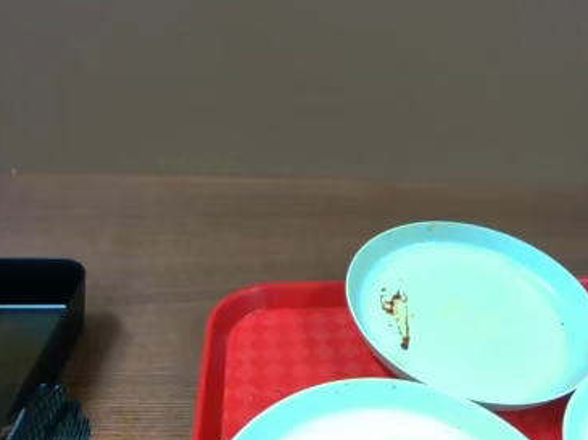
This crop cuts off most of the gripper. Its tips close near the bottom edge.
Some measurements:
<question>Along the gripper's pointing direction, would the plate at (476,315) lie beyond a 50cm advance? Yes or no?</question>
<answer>no</answer>
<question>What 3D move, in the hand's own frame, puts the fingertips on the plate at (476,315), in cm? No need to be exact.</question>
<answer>10cm right, 16cm down, 26cm forward</answer>
